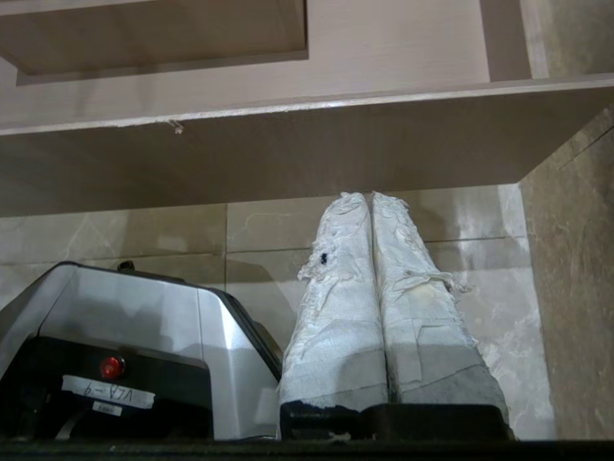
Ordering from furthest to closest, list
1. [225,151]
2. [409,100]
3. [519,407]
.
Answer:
[519,407], [225,151], [409,100]

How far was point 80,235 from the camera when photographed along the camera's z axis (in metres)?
0.840

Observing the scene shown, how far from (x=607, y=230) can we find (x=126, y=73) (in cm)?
68.0

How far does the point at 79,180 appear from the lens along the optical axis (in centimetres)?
48.8

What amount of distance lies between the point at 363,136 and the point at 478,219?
1.442 feet

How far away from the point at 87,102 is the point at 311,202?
39.5 cm

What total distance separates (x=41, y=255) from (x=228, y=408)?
1.897ft

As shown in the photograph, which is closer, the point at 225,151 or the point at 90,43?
the point at 225,151

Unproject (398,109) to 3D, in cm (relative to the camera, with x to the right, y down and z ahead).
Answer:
(7.7, -10.1, 34.1)

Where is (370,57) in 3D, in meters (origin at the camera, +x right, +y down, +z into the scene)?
(0.088, -0.237, 0.558)

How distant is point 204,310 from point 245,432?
0.155 m

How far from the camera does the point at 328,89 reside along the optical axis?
558 millimetres

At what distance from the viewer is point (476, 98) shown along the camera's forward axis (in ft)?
1.064

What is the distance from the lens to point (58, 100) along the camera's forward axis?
2.002 ft

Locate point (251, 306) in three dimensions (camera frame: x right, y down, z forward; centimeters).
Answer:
(-10.1, 14.0, 76.2)

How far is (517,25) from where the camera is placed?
43.2 centimetres

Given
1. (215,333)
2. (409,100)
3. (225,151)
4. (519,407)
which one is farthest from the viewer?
(519,407)

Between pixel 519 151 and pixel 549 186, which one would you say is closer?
pixel 519 151

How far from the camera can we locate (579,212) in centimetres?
54.0

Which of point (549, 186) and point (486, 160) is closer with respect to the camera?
point (486, 160)

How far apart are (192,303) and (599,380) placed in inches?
21.48

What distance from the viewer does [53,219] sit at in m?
0.857

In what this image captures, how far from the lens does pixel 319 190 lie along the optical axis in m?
0.548
